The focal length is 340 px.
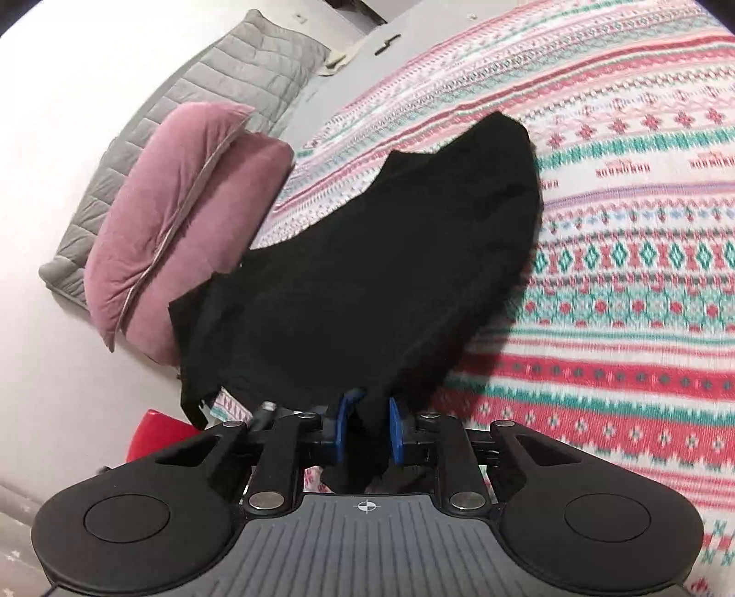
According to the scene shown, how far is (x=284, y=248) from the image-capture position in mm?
482

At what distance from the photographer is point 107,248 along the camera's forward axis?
63.9 centimetres

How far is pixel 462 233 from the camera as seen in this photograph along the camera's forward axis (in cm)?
22.1

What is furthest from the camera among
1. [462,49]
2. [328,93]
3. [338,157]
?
[328,93]

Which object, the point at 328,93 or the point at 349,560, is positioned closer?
the point at 349,560

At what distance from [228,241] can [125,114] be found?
3.736ft

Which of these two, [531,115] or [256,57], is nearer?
[531,115]

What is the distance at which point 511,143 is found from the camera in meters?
0.220

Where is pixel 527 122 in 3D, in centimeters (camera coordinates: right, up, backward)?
(14.0, 17.7, -24.6)

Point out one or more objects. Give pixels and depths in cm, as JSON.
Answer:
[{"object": "patterned bedspread", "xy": [633, 256], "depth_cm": 14.0}, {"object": "grey quilted headboard", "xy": [220, 92], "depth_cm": 121.0}]

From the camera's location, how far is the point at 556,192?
0.196 metres

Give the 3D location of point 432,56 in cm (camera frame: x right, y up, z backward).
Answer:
(11.5, 49.7, -49.9)

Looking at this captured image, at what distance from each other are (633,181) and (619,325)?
97 mm

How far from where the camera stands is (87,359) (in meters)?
1.028

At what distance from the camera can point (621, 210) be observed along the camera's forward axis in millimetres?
154

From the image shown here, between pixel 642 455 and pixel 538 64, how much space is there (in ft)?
1.255

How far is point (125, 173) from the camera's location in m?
1.033

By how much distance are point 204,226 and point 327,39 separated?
1830 mm
